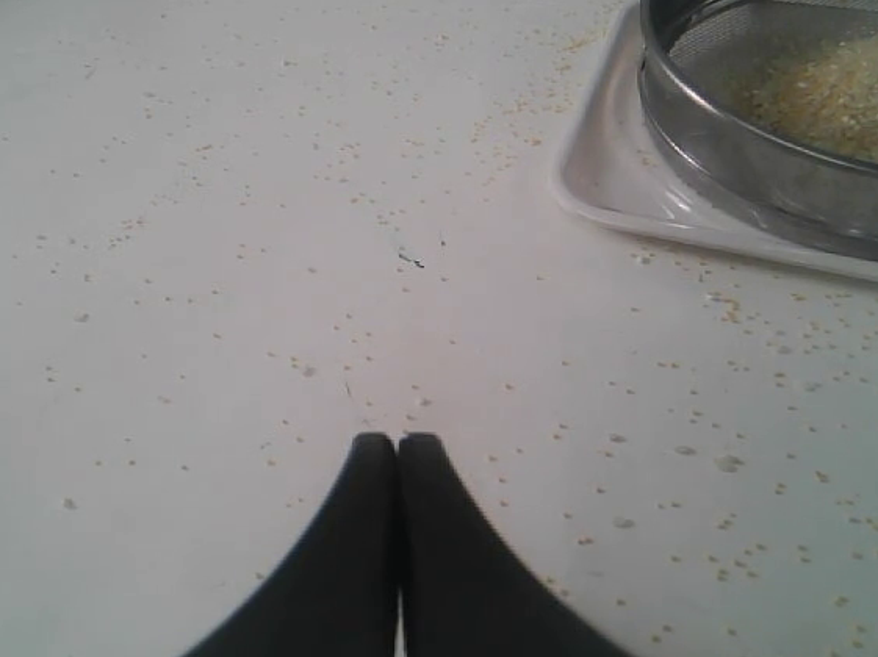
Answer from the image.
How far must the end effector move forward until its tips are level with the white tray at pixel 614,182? roughly 23.6 centimeters
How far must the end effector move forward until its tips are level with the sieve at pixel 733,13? roughly 32.4 centimeters
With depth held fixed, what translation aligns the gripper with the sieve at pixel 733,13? right 17.8 centimeters / up 6.2 centimeters
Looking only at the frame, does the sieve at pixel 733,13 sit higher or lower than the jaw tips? higher
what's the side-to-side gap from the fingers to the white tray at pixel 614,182 right 10.0 centimeters
